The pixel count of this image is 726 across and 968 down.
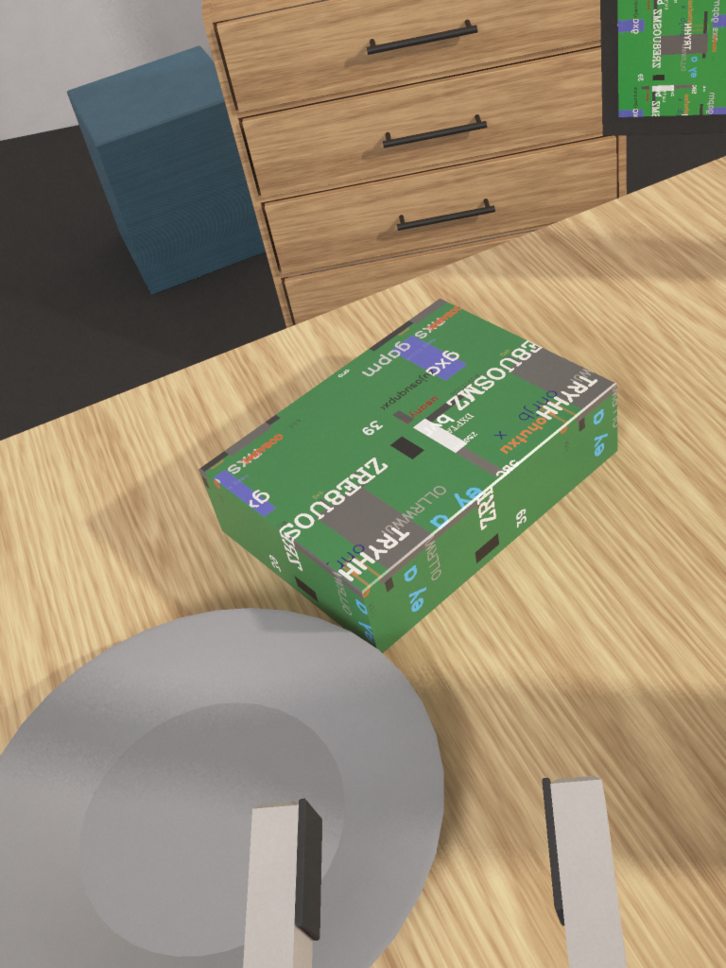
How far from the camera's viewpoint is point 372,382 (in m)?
0.592

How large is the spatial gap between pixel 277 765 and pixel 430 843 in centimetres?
8.6

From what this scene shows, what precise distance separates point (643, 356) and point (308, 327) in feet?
0.711

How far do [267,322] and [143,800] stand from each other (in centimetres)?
189.5

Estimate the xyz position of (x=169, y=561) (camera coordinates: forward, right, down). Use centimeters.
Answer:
(59.3, -10.5, 4.2)

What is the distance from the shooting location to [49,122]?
3.155 metres

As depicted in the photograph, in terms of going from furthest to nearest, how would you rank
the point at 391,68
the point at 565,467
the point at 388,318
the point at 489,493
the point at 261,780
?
the point at 391,68, the point at 388,318, the point at 565,467, the point at 489,493, the point at 261,780

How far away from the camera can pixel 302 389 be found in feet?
2.220

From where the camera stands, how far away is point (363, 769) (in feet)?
1.555

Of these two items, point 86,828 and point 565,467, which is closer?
point 86,828

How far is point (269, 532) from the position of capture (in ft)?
1.769

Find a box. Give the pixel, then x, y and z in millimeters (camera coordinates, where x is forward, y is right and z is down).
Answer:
(412, 468), at (540, 24, -8)

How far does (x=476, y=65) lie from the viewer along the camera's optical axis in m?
1.655

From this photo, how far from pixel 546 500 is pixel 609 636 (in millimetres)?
85

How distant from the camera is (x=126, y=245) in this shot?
2.629 metres

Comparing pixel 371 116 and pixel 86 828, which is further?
pixel 371 116

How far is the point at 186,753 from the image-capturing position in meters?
0.500

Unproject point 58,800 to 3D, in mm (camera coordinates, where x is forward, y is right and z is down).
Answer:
(488, -136, 141)
